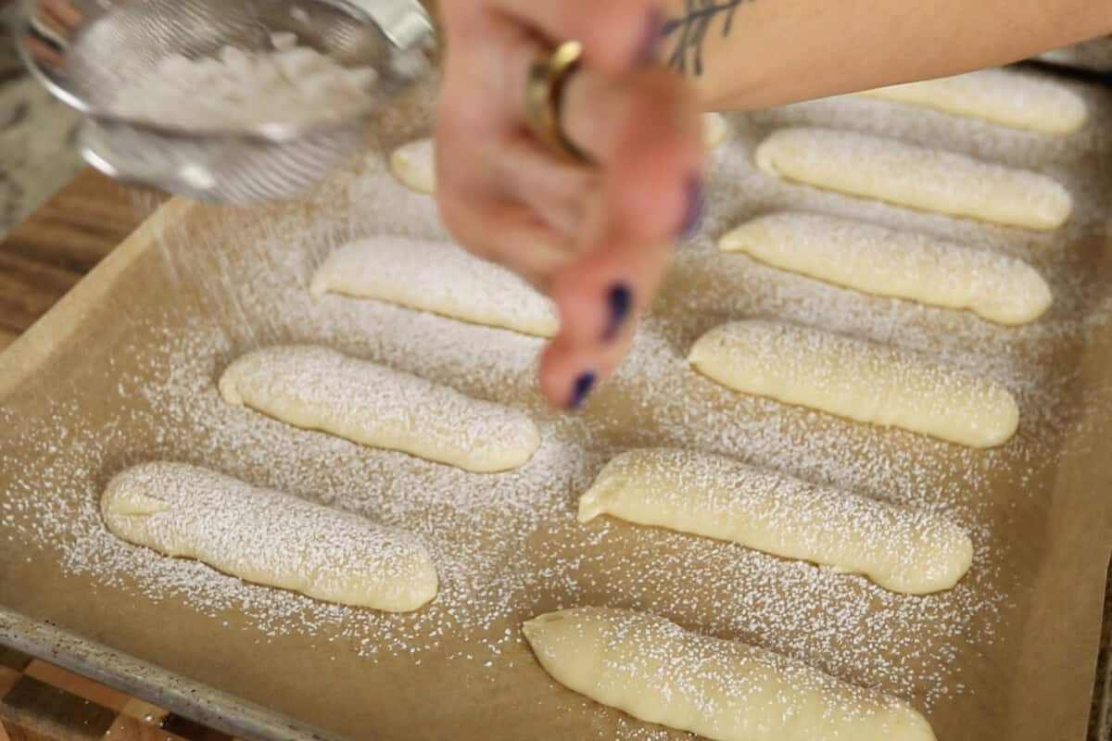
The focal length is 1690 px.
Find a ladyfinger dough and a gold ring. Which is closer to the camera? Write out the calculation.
Ladyfinger dough: pixel (779, 519), depth ≈ 46.8 cm
Gold ring: pixel (551, 98), depth ≈ 30.2 cm
Comparison: 30.2 < 46.8
Closer: gold ring
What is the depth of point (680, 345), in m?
0.54
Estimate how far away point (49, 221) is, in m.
0.57
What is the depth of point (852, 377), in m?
0.51
